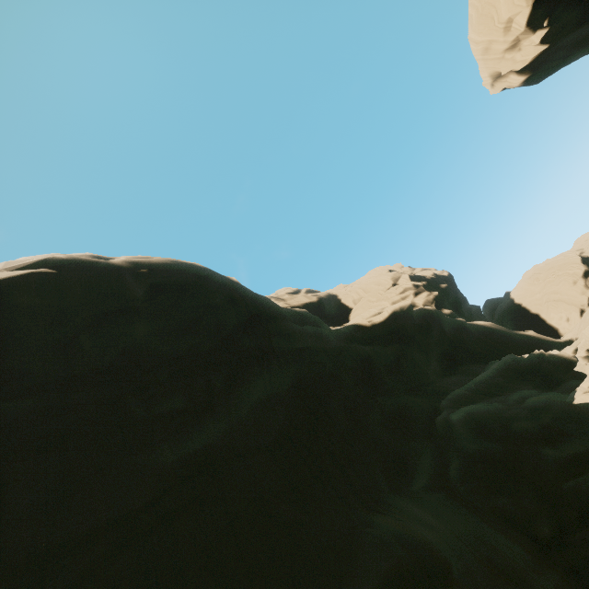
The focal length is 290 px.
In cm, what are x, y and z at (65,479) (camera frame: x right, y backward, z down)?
(-956, -1231, 775)

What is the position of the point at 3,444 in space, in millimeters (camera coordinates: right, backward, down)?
(-12108, -12242, 6255)

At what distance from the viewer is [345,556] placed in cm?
1250

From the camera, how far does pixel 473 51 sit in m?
23.6

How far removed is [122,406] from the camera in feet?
52.3

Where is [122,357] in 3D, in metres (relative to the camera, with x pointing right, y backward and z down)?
(-11.06, -18.97, 4.06)

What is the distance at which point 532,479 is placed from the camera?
15055 mm

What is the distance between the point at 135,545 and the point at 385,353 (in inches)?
893

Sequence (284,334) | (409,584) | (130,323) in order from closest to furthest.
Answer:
(409,584)
(130,323)
(284,334)

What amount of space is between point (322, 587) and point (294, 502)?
144 inches

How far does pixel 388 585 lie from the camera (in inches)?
423

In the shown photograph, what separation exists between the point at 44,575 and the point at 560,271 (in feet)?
197

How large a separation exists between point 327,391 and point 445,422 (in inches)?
322

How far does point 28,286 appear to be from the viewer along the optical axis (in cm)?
1712

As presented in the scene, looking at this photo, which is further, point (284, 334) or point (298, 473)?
point (284, 334)

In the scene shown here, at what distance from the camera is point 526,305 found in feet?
153

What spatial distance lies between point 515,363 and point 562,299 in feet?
83.3

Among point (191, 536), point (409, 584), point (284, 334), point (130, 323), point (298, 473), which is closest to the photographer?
point (409, 584)

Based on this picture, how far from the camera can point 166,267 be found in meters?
25.3

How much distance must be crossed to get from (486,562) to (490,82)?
34317mm

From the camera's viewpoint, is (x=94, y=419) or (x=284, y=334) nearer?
(x=94, y=419)

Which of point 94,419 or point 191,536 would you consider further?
point 94,419

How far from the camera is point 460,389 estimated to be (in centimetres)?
2278
